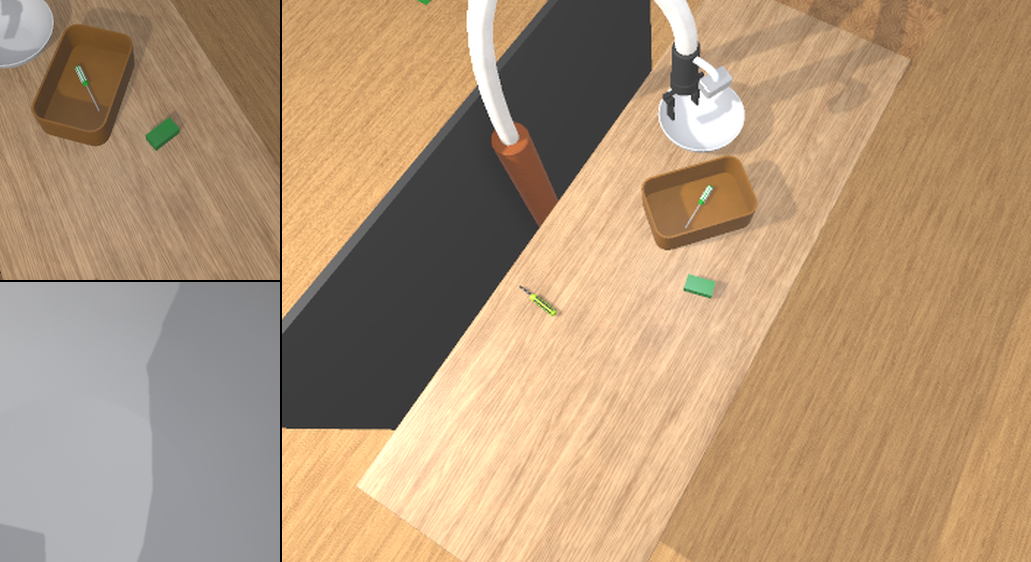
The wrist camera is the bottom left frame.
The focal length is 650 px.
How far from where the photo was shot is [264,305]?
16.9cm

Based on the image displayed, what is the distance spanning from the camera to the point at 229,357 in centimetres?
18.4

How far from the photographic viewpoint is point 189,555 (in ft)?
0.66

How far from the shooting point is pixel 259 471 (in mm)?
193

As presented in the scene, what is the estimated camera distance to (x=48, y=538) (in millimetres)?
199

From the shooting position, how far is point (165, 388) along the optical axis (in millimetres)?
195

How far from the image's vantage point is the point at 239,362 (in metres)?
0.18
